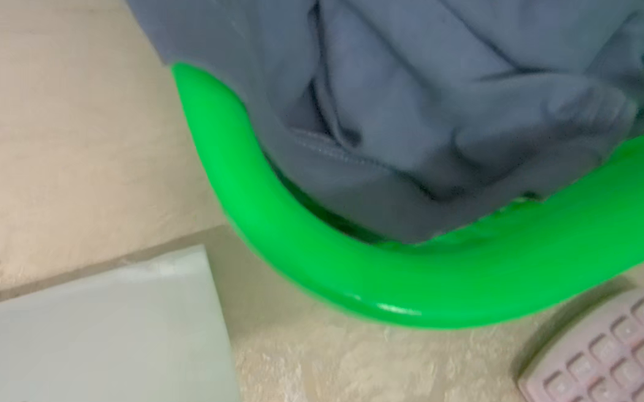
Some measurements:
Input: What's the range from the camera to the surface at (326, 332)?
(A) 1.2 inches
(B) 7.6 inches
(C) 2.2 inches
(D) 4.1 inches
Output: (B)
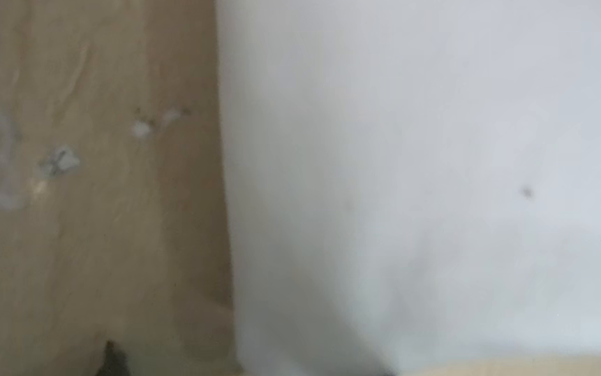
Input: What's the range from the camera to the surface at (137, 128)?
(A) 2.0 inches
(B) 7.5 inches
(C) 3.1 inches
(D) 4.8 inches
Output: (C)
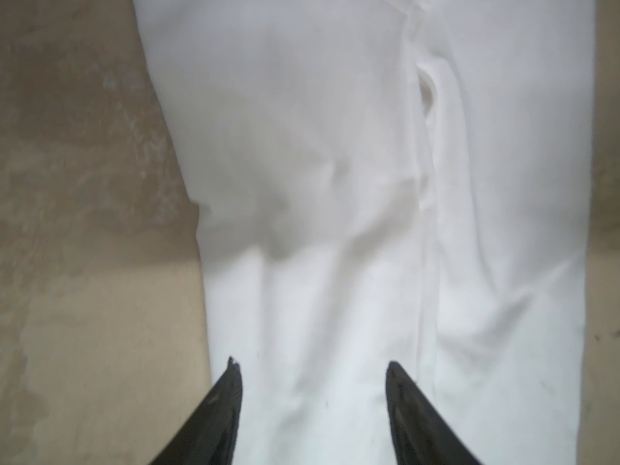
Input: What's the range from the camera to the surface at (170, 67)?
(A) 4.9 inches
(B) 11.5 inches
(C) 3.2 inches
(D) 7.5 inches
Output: (A)
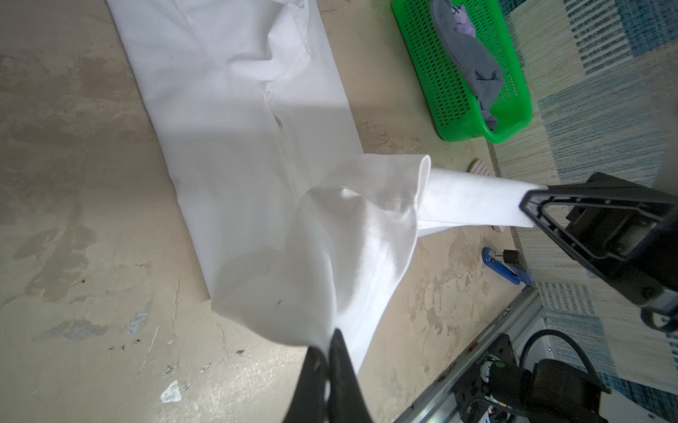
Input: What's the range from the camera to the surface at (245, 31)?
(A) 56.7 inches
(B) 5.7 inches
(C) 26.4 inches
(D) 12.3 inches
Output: (D)
